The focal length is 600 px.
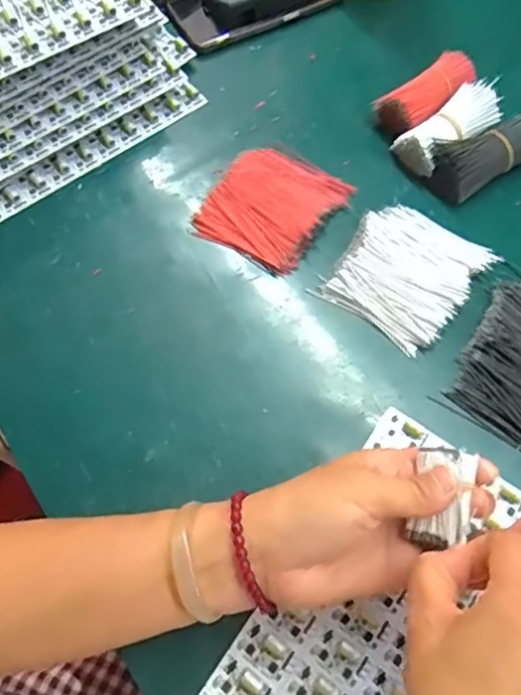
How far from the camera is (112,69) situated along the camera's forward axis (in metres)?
0.487

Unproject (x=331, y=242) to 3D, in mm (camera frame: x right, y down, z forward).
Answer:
(56, -83, 468)

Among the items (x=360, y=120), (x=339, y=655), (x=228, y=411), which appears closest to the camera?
(x=339, y=655)

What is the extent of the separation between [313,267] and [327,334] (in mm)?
59

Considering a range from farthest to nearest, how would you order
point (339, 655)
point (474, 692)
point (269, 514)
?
point (339, 655), point (269, 514), point (474, 692)

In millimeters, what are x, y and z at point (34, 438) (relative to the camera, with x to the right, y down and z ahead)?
(-150, 60, 394)

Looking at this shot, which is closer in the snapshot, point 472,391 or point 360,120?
point 472,391

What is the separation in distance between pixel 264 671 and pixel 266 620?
26 millimetres

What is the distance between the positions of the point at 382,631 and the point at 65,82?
1.502ft

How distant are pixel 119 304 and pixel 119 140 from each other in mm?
156

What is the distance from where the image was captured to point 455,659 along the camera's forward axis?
0.816ft

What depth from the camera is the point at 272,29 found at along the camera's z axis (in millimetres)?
553

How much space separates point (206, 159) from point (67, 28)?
0.143m

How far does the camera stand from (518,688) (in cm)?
23.7

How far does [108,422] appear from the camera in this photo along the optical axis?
0.400 meters

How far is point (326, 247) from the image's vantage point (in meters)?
0.467

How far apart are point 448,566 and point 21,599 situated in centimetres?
21.3

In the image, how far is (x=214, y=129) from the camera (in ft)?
1.674

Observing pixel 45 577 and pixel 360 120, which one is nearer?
pixel 45 577

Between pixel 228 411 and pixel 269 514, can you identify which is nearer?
pixel 269 514

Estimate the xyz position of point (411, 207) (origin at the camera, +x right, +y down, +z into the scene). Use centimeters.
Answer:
(12.1, -11.3, 47.7)

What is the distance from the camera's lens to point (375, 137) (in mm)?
509

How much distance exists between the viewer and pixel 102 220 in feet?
1.547
